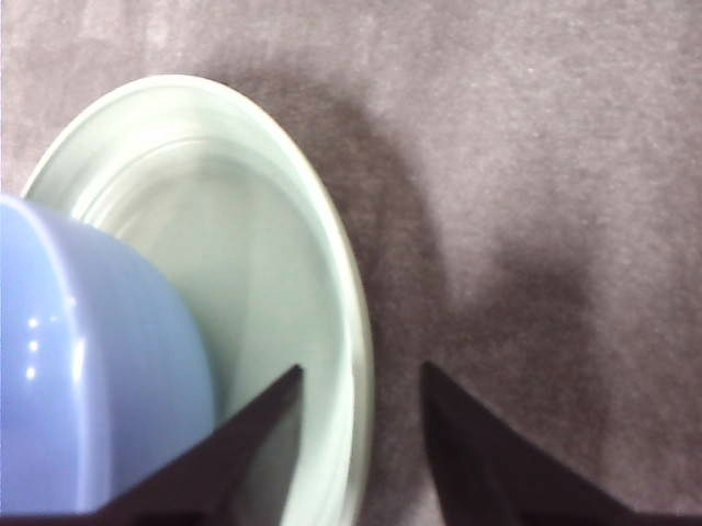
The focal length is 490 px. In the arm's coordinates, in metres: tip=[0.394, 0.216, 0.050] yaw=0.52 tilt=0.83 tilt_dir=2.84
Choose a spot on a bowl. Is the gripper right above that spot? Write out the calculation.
Bowl: pixel (89, 374)
Where the gripper would land: (363, 380)
Error right in the image ≈ -0.032 m
Error up in the image ≈ 0.001 m
Image right, in the arm's axes = (cos(yaw), sin(yaw)) = (cos(0.52), sin(0.52)) = (0.868, 0.497)
Image up, in the arm's axes = (-sin(yaw), cos(yaw)) = (-0.497, 0.868)
Move = error right × image right + error up × image up = -0.032 × (0.868, 0.497) + 0.001 × (-0.497, 0.868) = (-0.028, -0.015) m
New position = tip + move = (0.394, 0.216) + (-0.028, -0.015) = (0.366, 0.201) m
Distance to move = √((-0.028)² + (-0.015)²) = 0.032 m
Lined up (within 0.02 m)? 0.032 ≥ 0.02, so no
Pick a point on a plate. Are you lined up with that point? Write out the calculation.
Plate: pixel (253, 252)
Where the gripper would land: (363, 380)
Error right in the image ≈ -0.045 m
Error up in the image ≈ 0.038 m
Image right, in the arm's axes = (cos(yaw), sin(yaw)) = (cos(0.52), sin(0.52)) = (0.868, 0.497)
Image up, in the arm's axes = (-sin(yaw), cos(yaw)) = (-0.497, 0.868)
Move = error right × image right + error up × image up = -0.045 × (0.868, 0.497) + 0.038 × (-0.497, 0.868) = (-0.058, 0.011) m
New position = tip + move = (0.394, 0.216) + (-0.058, 0.011) = (0.336, 0.227) m
Distance to move = √((-0.058)² + 0.011²) = 0.059 m
Lined up (within 0.02 m)? 0.059 ≥ 0.02, so no
